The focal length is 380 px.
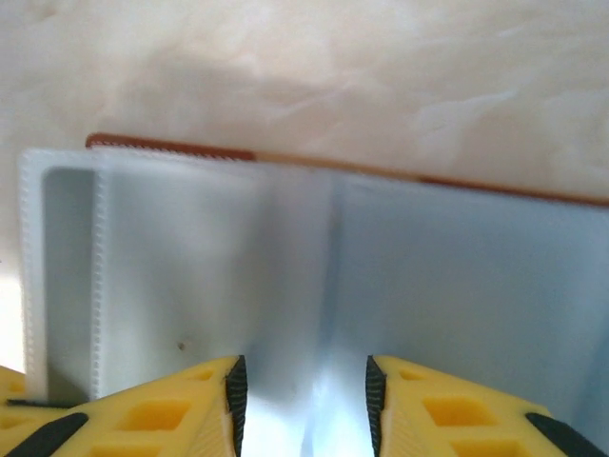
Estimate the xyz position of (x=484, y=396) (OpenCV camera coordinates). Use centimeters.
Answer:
(3.3, 3.0, 6.8)

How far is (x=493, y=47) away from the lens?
79mm

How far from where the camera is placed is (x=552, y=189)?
0.263 feet

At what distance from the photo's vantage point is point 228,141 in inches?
4.20

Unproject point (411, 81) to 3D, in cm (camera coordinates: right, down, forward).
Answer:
(2.5, -3.5, 8.6)

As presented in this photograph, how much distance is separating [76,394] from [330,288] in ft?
0.235

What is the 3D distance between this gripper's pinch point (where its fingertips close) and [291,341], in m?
0.009

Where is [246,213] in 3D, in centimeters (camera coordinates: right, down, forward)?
(-1.5, -0.5, 9.9)

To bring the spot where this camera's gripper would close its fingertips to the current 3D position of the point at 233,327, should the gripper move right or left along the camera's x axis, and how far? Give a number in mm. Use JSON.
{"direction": "left", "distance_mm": 21}

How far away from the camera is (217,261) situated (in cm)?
10.3

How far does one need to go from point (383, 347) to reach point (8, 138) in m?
0.155

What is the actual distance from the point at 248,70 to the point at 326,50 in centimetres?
2.2

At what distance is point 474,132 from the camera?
84 millimetres

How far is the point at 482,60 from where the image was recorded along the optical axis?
0.263 ft

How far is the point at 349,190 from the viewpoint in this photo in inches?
3.75

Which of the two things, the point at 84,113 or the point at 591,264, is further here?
the point at 84,113

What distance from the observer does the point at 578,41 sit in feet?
0.242

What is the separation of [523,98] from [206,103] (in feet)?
0.264

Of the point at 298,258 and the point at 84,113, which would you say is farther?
the point at 84,113

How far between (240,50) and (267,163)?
3.1 centimetres

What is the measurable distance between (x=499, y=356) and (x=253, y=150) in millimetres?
80

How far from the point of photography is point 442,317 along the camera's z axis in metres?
0.088

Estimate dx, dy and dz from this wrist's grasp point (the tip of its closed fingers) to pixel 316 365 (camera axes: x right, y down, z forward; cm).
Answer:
(0.2, -0.1, 0.5)

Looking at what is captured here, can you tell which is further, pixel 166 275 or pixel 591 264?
pixel 166 275

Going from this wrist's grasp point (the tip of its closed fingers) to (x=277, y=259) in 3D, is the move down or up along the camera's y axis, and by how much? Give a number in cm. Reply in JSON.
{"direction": "up", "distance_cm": 2.8}
